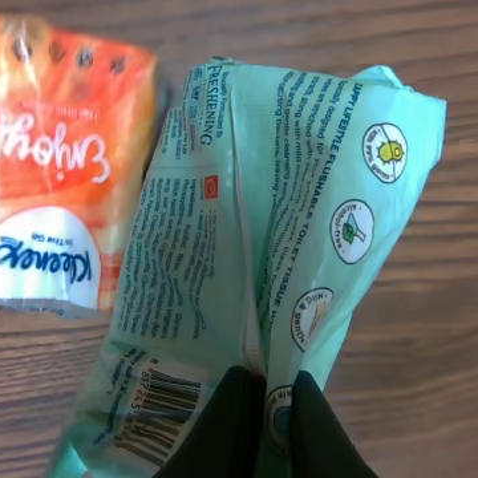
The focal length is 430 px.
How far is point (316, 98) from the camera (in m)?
0.095
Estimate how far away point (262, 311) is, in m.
0.090
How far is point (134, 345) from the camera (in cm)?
10.3
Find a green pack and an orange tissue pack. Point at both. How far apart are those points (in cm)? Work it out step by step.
Green pack: pixel (296, 157), depth ≈ 9.3 cm
Orange tissue pack: pixel (53, 98), depth ≈ 11.2 cm
Difference across the image ≈ 6.5 cm
Depth difference = 11.2 - 9.3 = 1.9 cm
Distance = √(difference across the image² + depth difference²) = √(6.5² + 1.9²) = 6.8 cm
